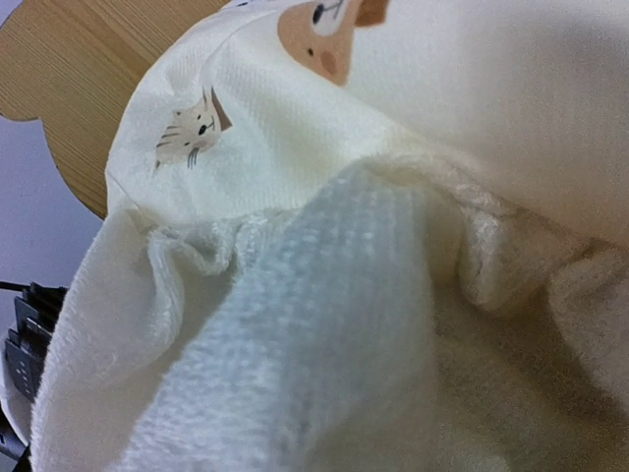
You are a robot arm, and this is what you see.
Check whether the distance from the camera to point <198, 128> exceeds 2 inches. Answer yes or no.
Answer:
Yes.
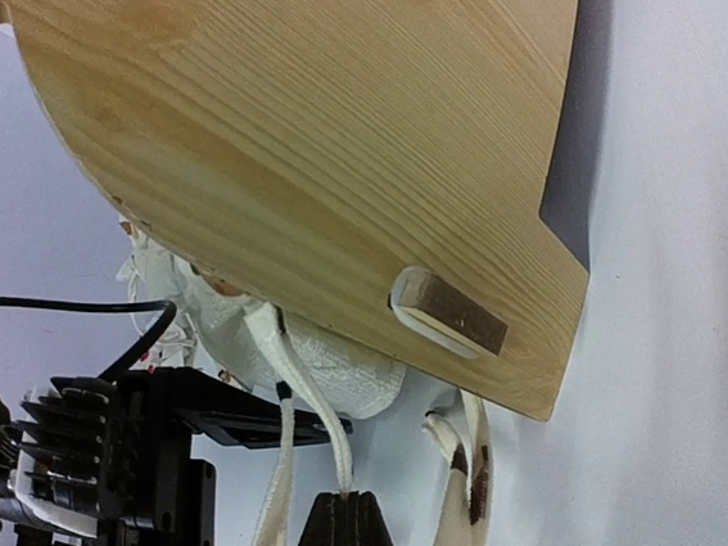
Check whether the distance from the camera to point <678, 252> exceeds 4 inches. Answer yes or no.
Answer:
Yes.
